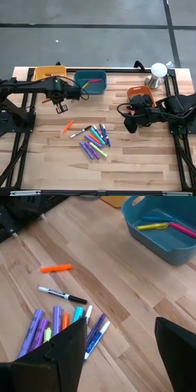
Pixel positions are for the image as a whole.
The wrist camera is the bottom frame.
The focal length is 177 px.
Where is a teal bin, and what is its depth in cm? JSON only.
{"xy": [176, 226], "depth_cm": 45.2}
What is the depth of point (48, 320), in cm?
41.4
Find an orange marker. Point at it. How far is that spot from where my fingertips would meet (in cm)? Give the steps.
Where the fingertips would meet: pixel (123, 324), depth ≈ 10.9 cm
Orange marker: pixel (55, 268), depth ≈ 46.8 cm
Forward = object depth - fingertip depth = 46.8 - 10.9 = 35.9 cm
Right of the fingertips ≈ -14.4 cm
Down from the fingertips ≈ -8.8 cm
Distance = sqrt(forward^2 + right^2 + down^2) = sqrt(35.9^2 + (-14.4)^2 + (-8.8)^2) = 39.7 cm
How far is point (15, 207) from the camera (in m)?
0.529
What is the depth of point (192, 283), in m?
0.389
